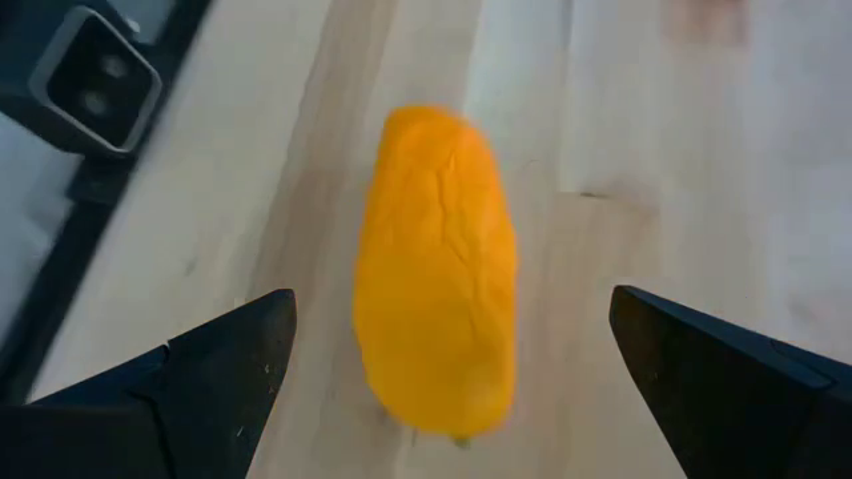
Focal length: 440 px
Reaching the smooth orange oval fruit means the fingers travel 7 mm to the left, 2 mm up and 17 mm forward.
